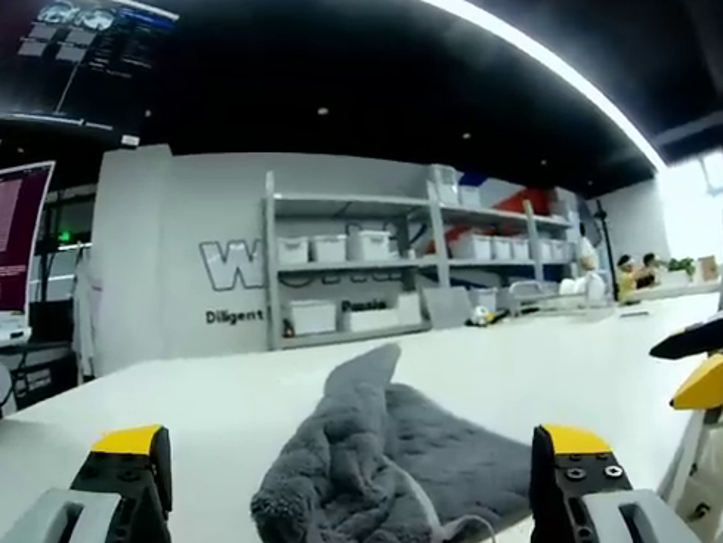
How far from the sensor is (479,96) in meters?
2.675

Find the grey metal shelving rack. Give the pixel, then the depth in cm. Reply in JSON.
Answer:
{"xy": [358, 258], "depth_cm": 264.1}

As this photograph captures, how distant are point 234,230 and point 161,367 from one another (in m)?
2.195

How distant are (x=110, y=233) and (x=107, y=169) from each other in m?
0.675

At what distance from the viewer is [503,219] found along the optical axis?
11.317ft

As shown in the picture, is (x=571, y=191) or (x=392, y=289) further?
(x=571, y=191)

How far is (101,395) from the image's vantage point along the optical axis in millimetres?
422

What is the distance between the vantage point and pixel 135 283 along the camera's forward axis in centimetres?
215.5

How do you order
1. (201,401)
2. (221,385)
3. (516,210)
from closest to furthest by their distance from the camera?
(201,401)
(221,385)
(516,210)

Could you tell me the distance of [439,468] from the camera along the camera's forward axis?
0.603 ft

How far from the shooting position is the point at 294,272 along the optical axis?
2.946m

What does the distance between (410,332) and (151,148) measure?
303.9cm

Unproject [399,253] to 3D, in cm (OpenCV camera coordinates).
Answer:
(42.3, -19.7, 343.4)

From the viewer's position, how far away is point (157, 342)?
2.172m

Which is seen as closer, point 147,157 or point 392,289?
point 147,157

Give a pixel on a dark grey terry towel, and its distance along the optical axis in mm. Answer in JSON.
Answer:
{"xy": [380, 480], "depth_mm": 147}

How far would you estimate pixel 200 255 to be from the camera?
2.625 meters

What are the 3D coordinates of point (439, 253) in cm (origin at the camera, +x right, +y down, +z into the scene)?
(71.1, -16.6, 278.7)

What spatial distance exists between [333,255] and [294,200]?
1.838 ft
